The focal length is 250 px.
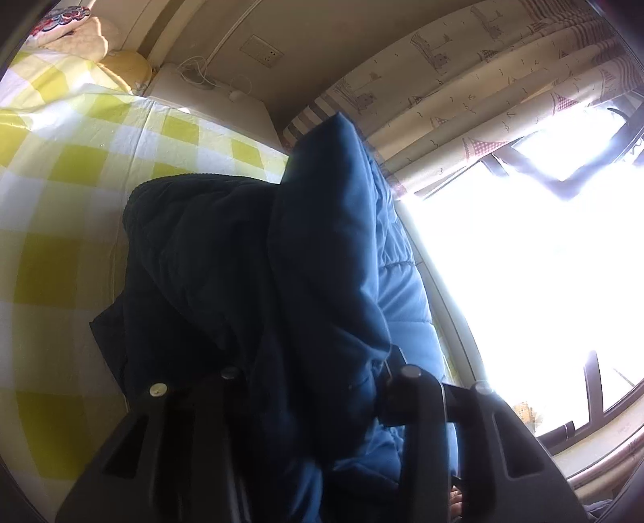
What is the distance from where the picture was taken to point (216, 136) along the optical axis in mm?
308

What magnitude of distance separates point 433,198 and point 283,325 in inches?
46.06

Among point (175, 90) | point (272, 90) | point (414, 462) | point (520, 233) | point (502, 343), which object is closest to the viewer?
point (414, 462)

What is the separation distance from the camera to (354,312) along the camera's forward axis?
0.079 metres

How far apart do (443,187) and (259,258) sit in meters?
1.165

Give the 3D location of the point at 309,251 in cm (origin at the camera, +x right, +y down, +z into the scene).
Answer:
(-0.4, -0.4, 8.2)

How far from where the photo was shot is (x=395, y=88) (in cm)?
72.2

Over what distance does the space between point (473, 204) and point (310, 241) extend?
1.119 metres

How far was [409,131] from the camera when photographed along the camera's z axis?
682 mm

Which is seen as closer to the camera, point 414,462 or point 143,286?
point 414,462

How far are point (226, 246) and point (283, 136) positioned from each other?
3.033 feet

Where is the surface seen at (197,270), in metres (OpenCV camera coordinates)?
(-0.054, 0.003, 0.099)

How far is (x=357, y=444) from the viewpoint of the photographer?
0.228 ft

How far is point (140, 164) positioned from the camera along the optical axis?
190 millimetres

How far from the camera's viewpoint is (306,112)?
824mm

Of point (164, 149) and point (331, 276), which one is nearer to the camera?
point (331, 276)

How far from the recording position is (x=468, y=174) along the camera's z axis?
0.945m

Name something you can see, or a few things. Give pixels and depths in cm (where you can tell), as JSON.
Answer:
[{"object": "pillow", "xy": [93, 36]}, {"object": "patterned curtain", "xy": [483, 93]}, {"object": "puffy blue jacket", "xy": [330, 241], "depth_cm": 8.0}, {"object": "bright window", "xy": [523, 262]}, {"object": "yellow-and-white checked sheet", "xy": [81, 181]}]
